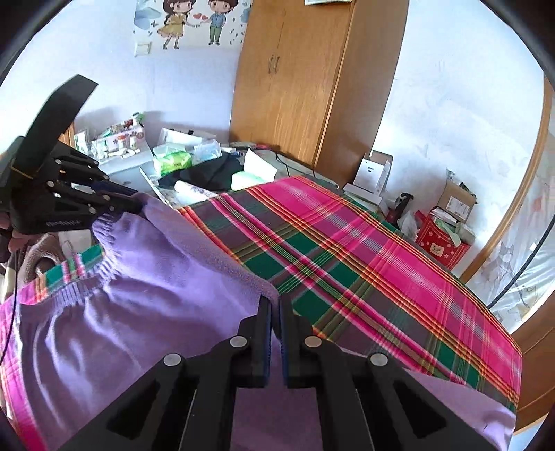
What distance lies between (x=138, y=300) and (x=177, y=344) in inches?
2.67

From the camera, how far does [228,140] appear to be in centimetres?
145.0

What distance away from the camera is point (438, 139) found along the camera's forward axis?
0.829 metres

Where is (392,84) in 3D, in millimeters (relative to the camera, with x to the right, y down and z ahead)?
(724, -975, 886)

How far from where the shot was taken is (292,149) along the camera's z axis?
100.8 cm

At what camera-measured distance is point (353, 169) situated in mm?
1222

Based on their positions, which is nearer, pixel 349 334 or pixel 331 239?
pixel 349 334

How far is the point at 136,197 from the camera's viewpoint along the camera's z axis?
0.188 m

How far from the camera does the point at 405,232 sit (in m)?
1.061

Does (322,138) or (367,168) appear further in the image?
(367,168)

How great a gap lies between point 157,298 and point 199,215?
0.166 m

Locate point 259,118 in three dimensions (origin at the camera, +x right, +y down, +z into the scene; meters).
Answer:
(-0.095, -0.738, 1.105)

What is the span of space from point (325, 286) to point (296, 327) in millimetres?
189

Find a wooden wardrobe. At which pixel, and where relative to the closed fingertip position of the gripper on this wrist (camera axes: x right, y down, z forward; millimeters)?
(305, 76), offset (140, -808, 629)

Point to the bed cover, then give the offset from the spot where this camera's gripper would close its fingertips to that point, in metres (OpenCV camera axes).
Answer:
(364,264), offset (0.137, -0.004, 0.180)

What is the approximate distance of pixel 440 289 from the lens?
11.37 inches

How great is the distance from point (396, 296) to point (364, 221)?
0.177m

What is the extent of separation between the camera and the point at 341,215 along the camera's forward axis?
398 millimetres

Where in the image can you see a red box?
(441,243)

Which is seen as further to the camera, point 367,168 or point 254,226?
point 367,168
